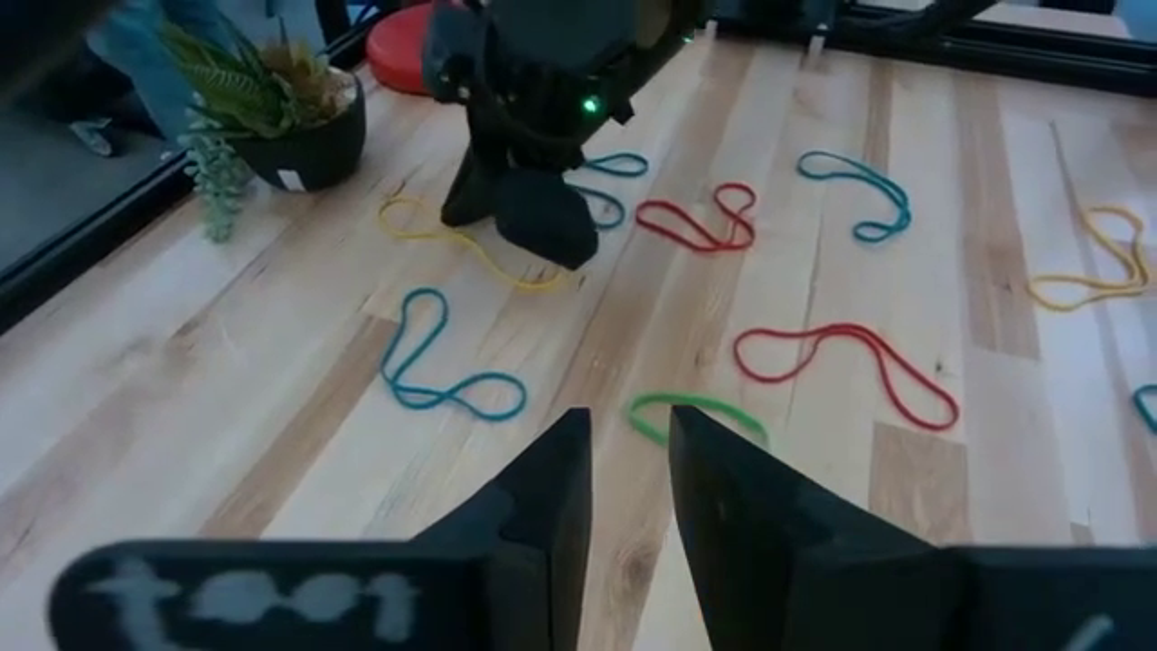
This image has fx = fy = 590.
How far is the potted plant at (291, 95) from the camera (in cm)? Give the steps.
Actual span ≈ 10.9 cm
Endpoints: (196, 117), (357, 81)
Apparent span = √((357 - 196)² + (117 - 81)²) = 165 px
Distance = focal length × actual span / apparent span = 590 × 10.9 / 165 = 39.0 cm
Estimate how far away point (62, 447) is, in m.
0.298
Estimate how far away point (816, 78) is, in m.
0.560
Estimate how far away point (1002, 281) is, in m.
0.380
